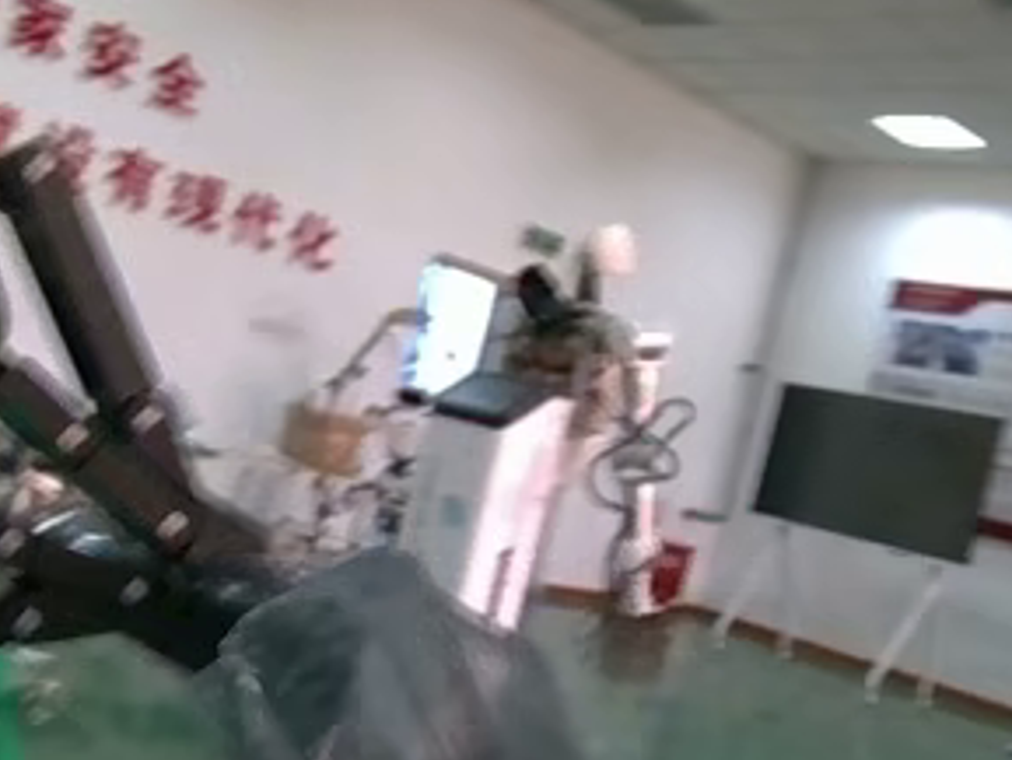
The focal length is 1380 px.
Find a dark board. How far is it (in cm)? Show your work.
Pixel: (863, 467)
Endpoints: (772, 441), (983, 493)
Size in pixels = sqrt((983 - 772)**2 + (493 - 441)**2) = 217 px
Actual size ~ 117.9 cm
Distance = focal length * actual size / size in pixels = 1380 * 117.9 / 217 = 749.8 cm
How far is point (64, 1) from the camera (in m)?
5.99
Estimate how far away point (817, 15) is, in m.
6.63
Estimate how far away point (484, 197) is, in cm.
740.0
